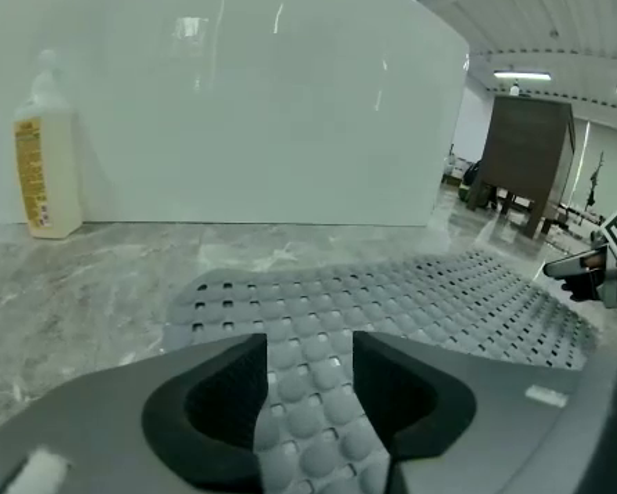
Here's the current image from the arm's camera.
* **dist the spot at pixel (x=451, y=103) to the white bathtub @ (x=216, y=86) (cm):** 56
* **dist the spot at pixel (x=361, y=201) to the spot at pixel (x=163, y=130) (cm):** 41
* **dist the spot at pixel (x=201, y=332) to the spot at pixel (x=300, y=298) (cm):** 11
* **dist the spot at pixel (x=183, y=97) to the spot at pixel (x=379, y=127) (cm):** 37
* **closer: the white bathtub @ (x=216, y=86) or the spot at pixel (x=379, y=127):** white bathtub @ (x=216, y=86)
* **the spot at pixel (x=300, y=298) camera distance (cm):** 24
* **more distant of the spot at pixel (x=183, y=97) / the spot at pixel (x=361, y=201):** spot at pixel (x=361, y=201)
